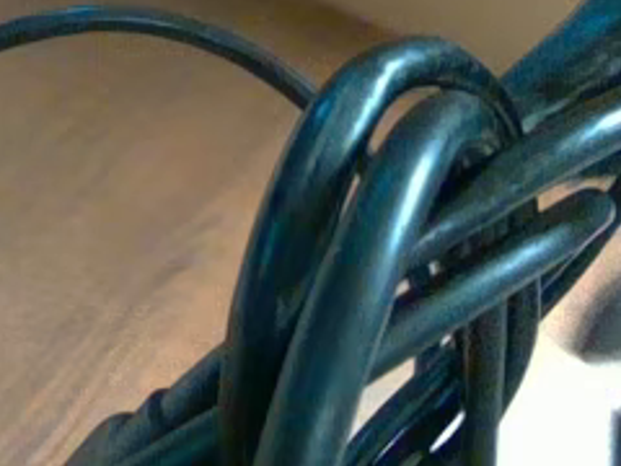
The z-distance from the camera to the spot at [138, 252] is 560 millimetres.
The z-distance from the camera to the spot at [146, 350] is 508 millimetres.
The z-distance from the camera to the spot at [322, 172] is 80 millimetres.
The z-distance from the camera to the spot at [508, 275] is 102 millimetres.
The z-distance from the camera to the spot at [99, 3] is 747 millimetres.
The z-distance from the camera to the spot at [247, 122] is 697 millimetres.
